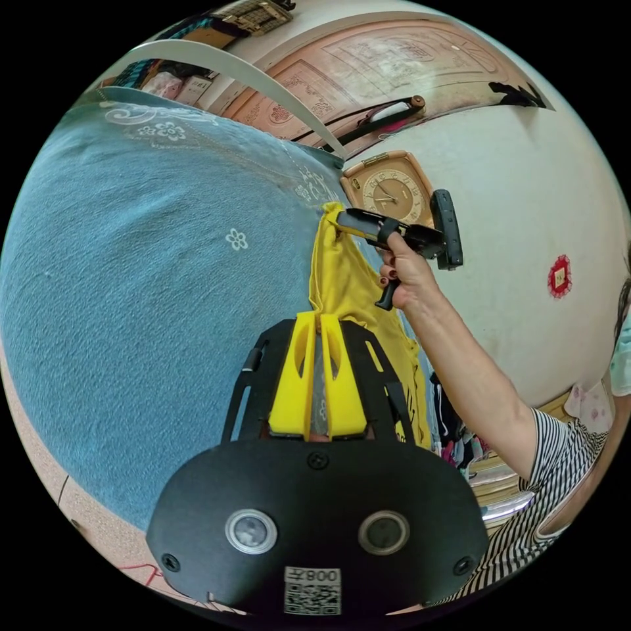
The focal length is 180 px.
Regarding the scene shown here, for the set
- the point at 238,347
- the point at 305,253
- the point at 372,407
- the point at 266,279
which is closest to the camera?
the point at 372,407

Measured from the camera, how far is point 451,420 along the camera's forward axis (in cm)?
77.7

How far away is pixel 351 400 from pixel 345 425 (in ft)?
0.037

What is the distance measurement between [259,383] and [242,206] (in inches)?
7.25

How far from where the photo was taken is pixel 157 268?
87mm

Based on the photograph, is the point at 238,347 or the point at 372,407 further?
the point at 238,347

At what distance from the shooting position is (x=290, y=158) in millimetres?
324

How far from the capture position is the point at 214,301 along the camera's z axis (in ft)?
0.389

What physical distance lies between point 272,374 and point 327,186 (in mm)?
585

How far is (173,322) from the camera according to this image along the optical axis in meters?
0.090

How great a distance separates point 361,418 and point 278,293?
0.144m

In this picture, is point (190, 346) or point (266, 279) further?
point (266, 279)

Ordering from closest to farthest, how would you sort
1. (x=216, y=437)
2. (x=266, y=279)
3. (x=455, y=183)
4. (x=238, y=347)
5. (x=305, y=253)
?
1. (x=216, y=437)
2. (x=238, y=347)
3. (x=266, y=279)
4. (x=305, y=253)
5. (x=455, y=183)

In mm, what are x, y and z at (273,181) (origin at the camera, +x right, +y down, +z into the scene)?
(-71, -214, 237)

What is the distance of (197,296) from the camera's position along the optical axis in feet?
0.354

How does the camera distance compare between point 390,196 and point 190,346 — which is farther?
point 390,196

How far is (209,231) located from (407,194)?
863 millimetres

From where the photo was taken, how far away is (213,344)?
0.357 ft

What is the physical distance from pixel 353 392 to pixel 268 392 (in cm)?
3.5

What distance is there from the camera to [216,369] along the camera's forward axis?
0.346 feet

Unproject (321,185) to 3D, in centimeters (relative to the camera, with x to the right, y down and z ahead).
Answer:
(0.5, -36.7, 43.0)

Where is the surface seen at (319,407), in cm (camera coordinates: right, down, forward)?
(0.1, 9.2, 17.9)

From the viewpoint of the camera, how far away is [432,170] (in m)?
0.597
